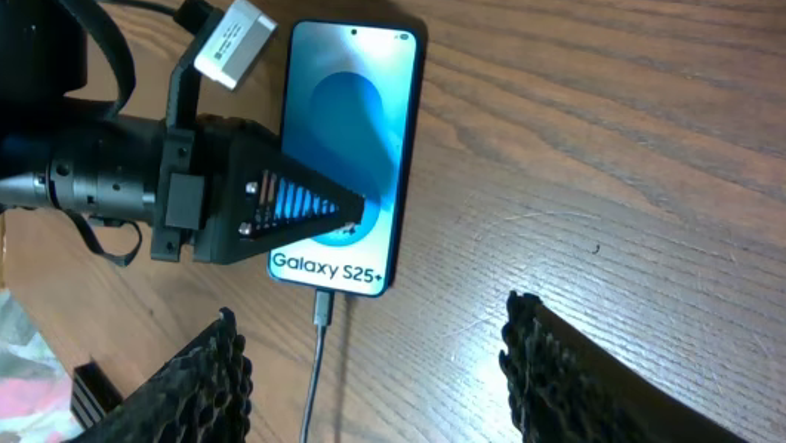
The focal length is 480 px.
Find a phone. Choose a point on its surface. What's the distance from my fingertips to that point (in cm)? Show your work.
Where the fingertips would meet: pixel (358, 350), depth ≈ 9.5 cm
Phone: pixel (355, 60), depth ≈ 27.6 cm
Forward = object depth - fingertip depth = 27.6 - 9.5 = 18.1 cm
Right of the fingertips ≈ -0.2 cm
Down from the fingertips ≈ -10.0 cm
Distance = sqrt(forward^2 + right^2 + down^2) = sqrt(18.1^2 + (-0.2)^2 + (-10.0)^2) = 20.7 cm
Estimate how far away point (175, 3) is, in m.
0.425
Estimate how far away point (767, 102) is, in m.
0.177
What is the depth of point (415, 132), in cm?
27.4
